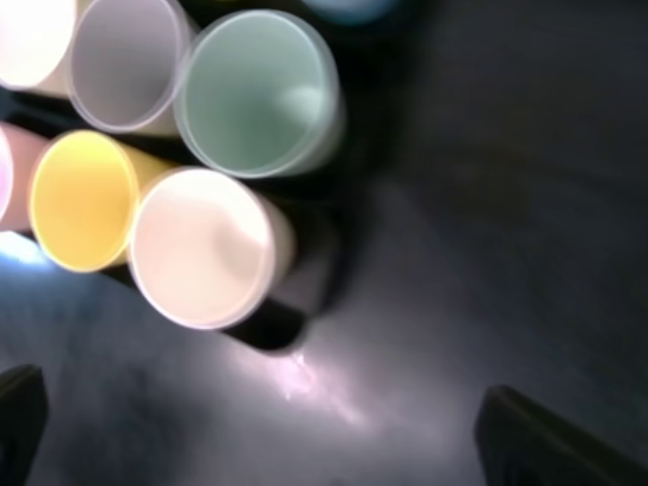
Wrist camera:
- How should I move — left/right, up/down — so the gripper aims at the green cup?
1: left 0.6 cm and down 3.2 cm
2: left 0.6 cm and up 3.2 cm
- 2
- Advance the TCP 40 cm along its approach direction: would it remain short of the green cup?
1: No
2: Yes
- 1
